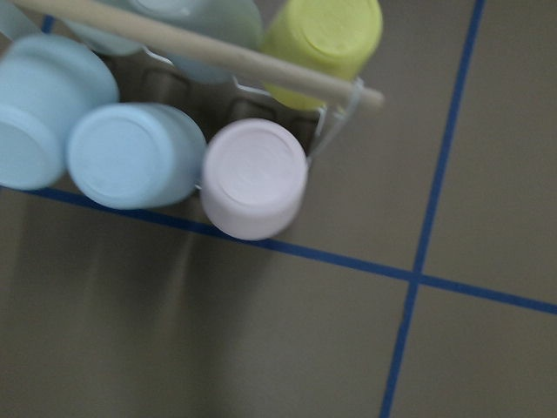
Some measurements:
**For this image, determine the depth of the spot at pixel 447,208. Use a full sentence.**
The spot at pixel 447,208 has a depth from the camera of 15.6 inches.

**distance camera the spot at pixel 424,113
Use a full sentence.**
The camera is separated from the spot at pixel 424,113 by 15.7 inches.

**what is distance of the spot at pixel 110,303 to the camera
Use a full sentence.**
The range from the camera to the spot at pixel 110,303 is 14.4 inches.

**What's the distance from my viewpoint to the spot at pixel 166,324? Use a full sentence.**
In camera coordinates, the spot at pixel 166,324 has a depth of 14.5 inches.

**Work out how far the spot at pixel 211,175 is from the camera's viewpoint. Use a full sentence.**
The z-distance from the camera to the spot at pixel 211,175 is 9.0 inches.

**The spot at pixel 424,113 from the spot at pixel 447,208, distance? Use a full sentence.**
The distance from the spot at pixel 424,113 to the spot at pixel 447,208 is 3.8 inches.

**For this image, determine the depth of the spot at pixel 108,296. Use a full sentence.**
The picture puts the spot at pixel 108,296 at a depth of 14.4 inches.

**What depth does the camera see the spot at pixel 306,283 at? Use a full sentence.**
Measured from the camera, the spot at pixel 306,283 is 15.0 inches away.

